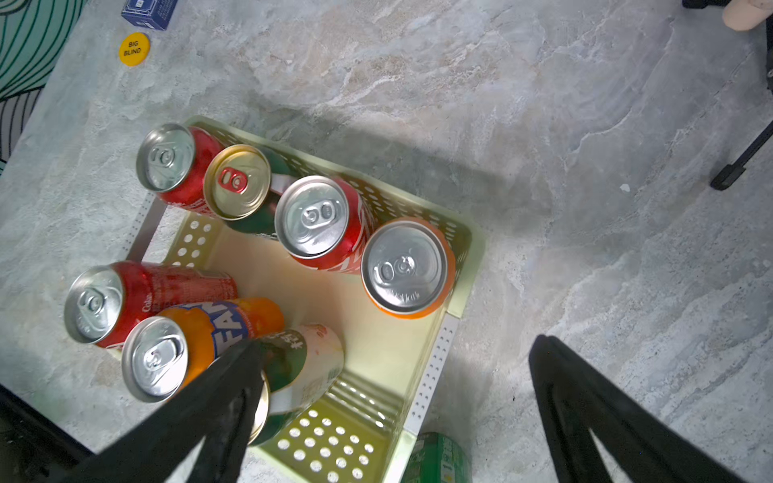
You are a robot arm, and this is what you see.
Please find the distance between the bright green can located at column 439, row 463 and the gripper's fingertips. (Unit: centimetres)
18.4 cm
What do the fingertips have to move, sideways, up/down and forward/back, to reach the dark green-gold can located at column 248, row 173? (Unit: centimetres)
11.1 cm to the left; 3.9 cm up; 13.5 cm forward
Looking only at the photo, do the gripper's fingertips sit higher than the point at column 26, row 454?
yes
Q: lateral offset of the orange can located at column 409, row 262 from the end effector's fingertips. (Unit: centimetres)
0.6 cm to the right
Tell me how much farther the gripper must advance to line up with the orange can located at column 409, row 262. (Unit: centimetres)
8.7 cm
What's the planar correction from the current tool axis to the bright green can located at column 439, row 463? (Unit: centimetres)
3.4 cm to the right; 16.9 cm down
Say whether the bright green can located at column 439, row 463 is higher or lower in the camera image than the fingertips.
lower
